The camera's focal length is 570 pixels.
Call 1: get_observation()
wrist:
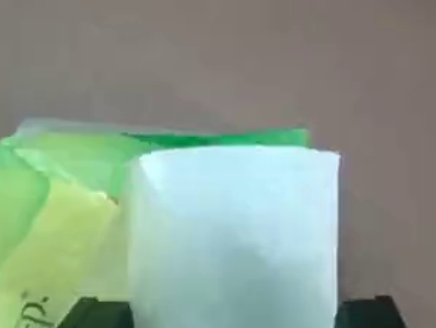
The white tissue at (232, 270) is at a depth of 158 millimeters.
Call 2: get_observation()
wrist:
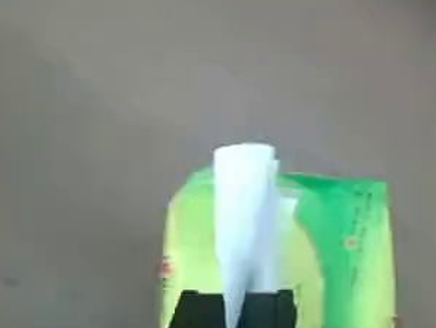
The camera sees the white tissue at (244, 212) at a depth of 158 millimeters.
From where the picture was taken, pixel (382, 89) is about 328 millimeters away.
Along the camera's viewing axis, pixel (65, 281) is 339 millimeters out.
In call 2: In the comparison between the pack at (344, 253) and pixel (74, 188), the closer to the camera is the pack at (344, 253).
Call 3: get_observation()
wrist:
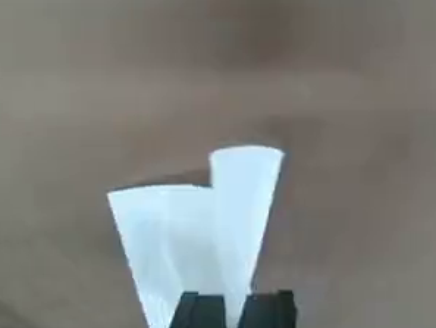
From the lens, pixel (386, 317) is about 258 millimeters away.
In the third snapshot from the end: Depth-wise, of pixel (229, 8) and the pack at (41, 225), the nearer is the pack at (41, 225).
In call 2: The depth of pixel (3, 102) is 355 millimeters.
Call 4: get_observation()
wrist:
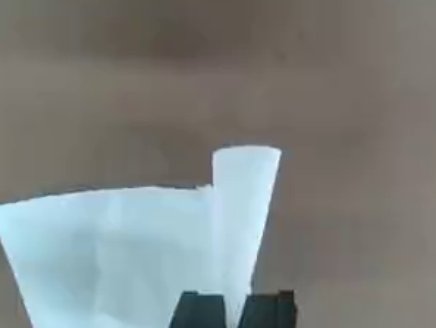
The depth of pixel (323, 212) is 205 millimeters.
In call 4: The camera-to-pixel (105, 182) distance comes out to 202 millimeters.
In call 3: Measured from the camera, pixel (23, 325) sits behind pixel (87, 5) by 70 millimeters.
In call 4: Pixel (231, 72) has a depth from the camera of 183 millimeters.
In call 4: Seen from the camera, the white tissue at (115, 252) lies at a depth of 201 millimeters.
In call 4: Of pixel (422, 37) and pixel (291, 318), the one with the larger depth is pixel (422, 37).
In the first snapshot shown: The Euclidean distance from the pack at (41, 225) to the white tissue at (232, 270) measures 55 millimeters.
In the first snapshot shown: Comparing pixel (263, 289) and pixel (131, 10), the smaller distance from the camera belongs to pixel (263, 289).
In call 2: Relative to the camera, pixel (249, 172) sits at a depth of 161 millimeters.
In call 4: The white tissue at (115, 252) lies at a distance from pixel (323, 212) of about 75 millimeters.
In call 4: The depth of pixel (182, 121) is 191 millimeters.
